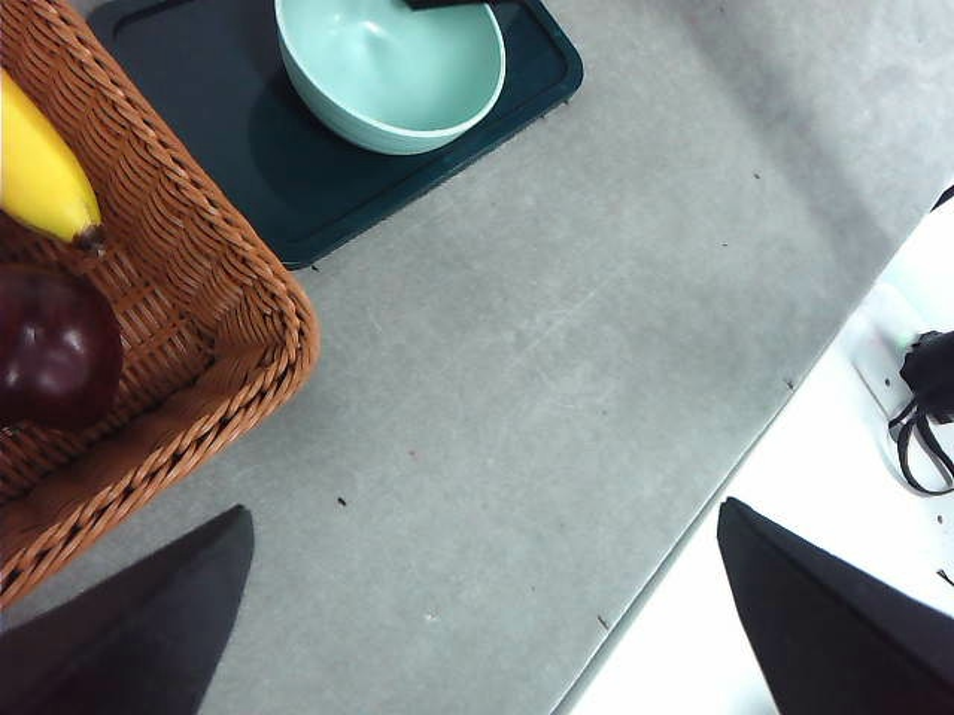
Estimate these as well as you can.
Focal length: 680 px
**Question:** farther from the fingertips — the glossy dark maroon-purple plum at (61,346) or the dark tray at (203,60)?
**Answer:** the dark tray

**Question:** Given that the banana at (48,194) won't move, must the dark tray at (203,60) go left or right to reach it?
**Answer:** left

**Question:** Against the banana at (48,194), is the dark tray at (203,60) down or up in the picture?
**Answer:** up

